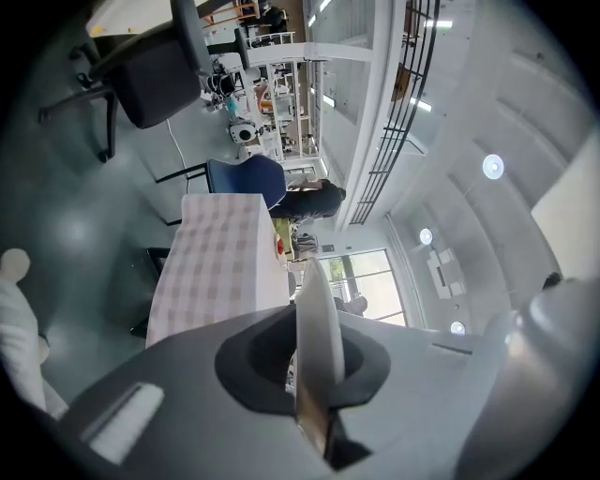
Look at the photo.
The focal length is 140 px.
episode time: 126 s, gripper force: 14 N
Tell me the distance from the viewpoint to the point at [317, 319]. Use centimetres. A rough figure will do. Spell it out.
eight centimetres

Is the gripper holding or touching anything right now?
It seems to have a thin, pale, flat object between its jaws.

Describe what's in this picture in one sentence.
A sideways fisheye view of a bright, high-ceilinged workspace with a table under a checked cloth, some chairs, shelving and a person in dark clothes, with the gripper in the foreground.

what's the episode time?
126 s

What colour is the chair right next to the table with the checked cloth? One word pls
Blue

